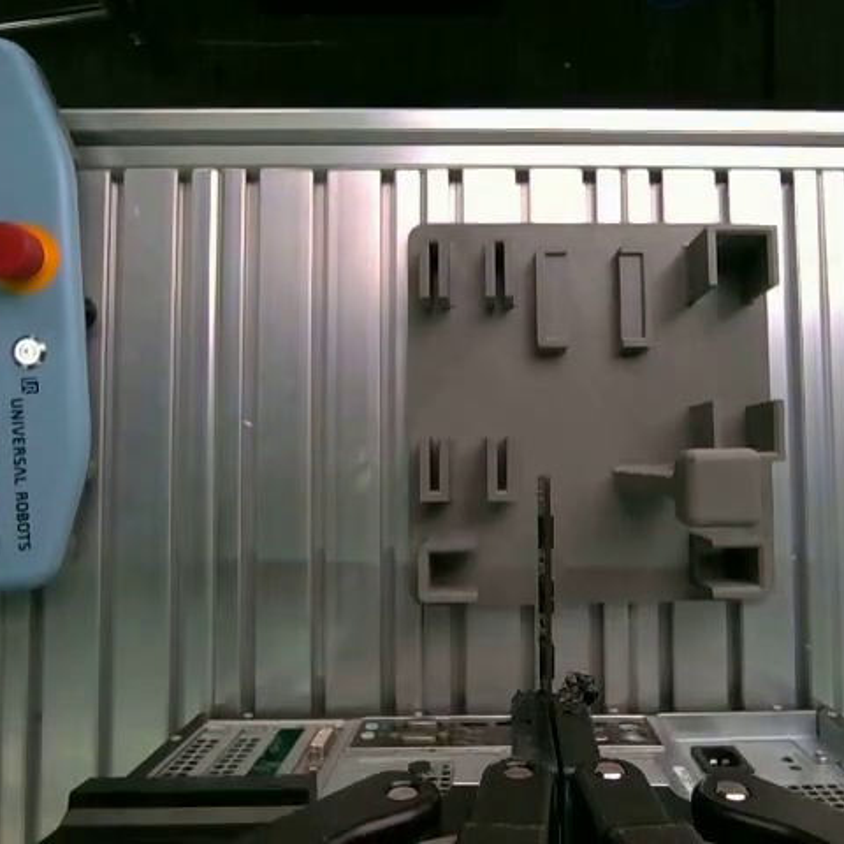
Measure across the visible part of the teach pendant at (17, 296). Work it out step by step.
True size ~ 28.9 cm
Endpoints: (17, 46), (17, 588)
Size in the image = 588 - 46 = 542 px
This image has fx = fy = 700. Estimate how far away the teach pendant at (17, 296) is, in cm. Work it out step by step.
Depth = focal length * true size / size in the image = 700 * 28.9 / 542 = 37.3 cm
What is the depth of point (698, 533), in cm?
37.9
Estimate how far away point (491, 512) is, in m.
0.394
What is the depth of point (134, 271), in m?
0.398
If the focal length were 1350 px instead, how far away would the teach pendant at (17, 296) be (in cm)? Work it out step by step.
Depth = focal length * true size / size in the image = 1350 * 28.9 / 542 = 72.0 cm
